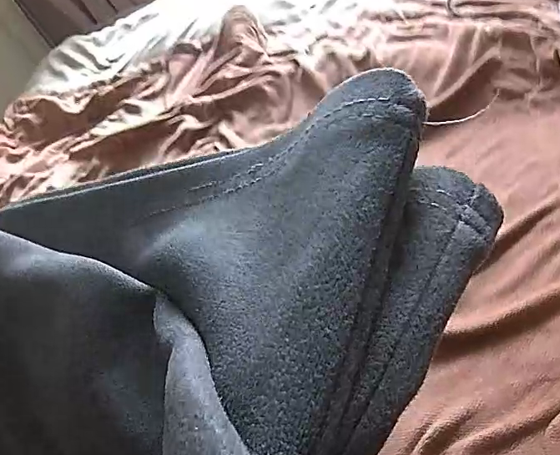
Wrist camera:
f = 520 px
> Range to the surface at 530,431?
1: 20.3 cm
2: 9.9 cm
1
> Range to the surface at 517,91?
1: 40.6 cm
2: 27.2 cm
1
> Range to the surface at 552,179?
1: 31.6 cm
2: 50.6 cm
1
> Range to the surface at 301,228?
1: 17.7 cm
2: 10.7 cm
2
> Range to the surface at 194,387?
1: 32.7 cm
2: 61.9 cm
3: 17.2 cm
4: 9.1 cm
4
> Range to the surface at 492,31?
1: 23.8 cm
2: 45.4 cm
2
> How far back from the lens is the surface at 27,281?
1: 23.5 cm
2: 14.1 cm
2
